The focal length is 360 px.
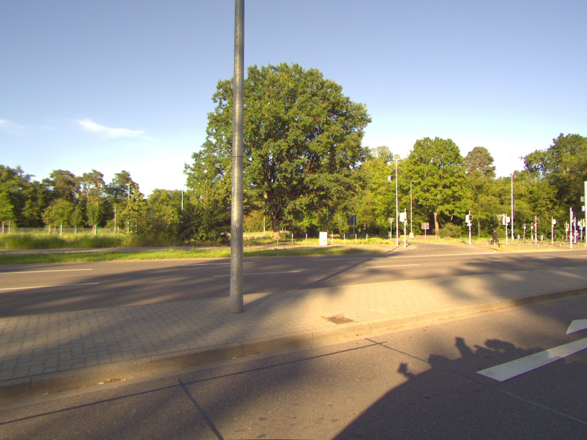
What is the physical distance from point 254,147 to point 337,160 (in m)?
11.6

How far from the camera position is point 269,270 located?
11084 mm

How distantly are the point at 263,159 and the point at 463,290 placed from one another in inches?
1426

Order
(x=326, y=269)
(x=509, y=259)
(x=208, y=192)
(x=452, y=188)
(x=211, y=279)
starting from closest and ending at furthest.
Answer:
(x=211, y=279) < (x=326, y=269) < (x=509, y=259) < (x=208, y=192) < (x=452, y=188)

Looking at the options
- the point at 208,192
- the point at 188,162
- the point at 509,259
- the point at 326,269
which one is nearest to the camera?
the point at 326,269

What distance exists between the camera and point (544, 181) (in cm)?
7485

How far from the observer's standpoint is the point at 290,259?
15.0 meters

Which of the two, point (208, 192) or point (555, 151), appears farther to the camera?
point (555, 151)

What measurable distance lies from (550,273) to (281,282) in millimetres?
7906

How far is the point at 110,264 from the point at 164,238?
42.0 ft

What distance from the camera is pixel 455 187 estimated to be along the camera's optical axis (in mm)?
76067

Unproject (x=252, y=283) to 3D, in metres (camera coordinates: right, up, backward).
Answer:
(-0.99, -1.46, -8.63)

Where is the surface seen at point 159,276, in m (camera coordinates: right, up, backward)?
(-3.54, -1.44, -9.36)

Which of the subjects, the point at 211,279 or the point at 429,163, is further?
the point at 429,163

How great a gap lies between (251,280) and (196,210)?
60.4 feet

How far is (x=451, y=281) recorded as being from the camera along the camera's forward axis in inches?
341

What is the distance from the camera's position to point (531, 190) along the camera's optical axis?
76.1 m

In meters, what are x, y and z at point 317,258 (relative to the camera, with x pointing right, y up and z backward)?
(1.01, -1.60, -15.64)

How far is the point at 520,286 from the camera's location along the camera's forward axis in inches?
331

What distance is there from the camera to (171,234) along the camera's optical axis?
25.8 m

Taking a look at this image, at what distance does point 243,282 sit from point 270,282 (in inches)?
25.3

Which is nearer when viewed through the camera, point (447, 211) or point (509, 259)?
point (509, 259)

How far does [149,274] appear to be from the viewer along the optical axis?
963 centimetres
